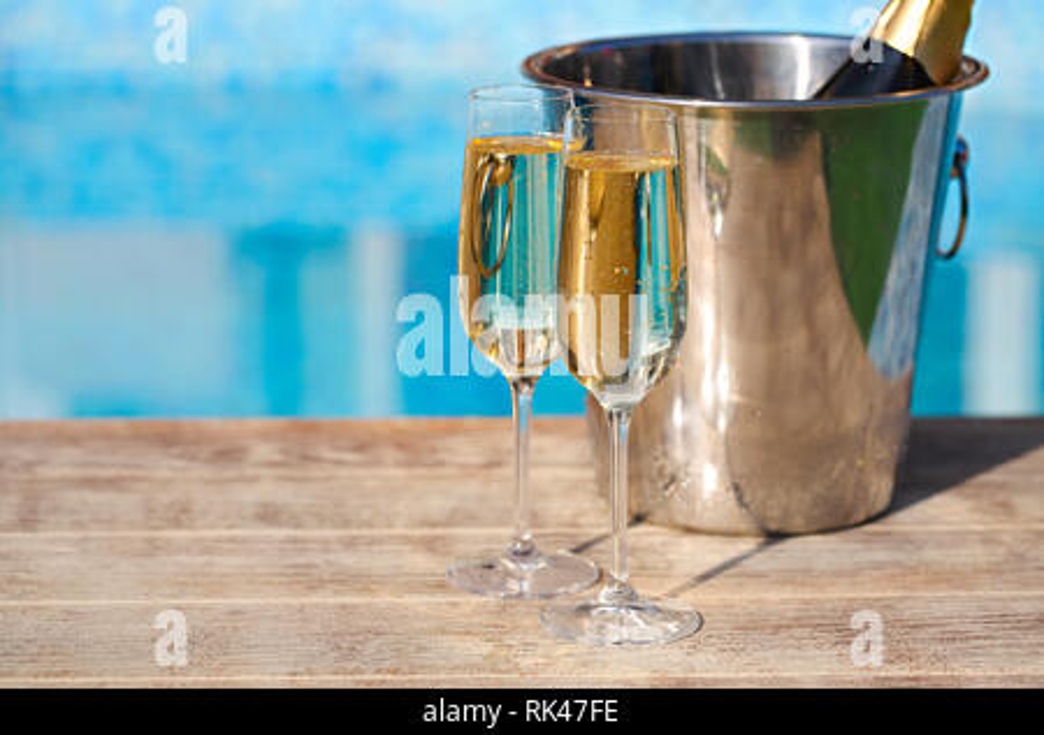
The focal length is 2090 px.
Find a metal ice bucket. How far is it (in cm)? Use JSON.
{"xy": [785, 277], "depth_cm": 95.7}
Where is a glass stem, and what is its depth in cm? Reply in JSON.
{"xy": [618, 504], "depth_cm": 86.7}
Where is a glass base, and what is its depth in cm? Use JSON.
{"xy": [622, 620], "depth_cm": 86.8}
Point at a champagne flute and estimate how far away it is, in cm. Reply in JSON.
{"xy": [620, 323], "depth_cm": 82.4}
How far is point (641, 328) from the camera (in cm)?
82.5
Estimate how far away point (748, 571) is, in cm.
93.0
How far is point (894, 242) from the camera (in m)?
0.973
